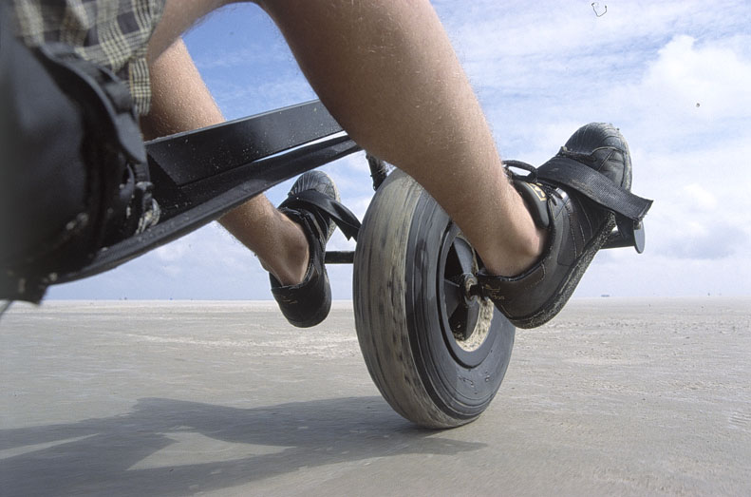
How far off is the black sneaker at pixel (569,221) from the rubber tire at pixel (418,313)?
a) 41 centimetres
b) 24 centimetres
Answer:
b
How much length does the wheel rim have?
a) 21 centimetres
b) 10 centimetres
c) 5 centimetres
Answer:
a
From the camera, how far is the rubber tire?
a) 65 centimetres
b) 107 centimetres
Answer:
b
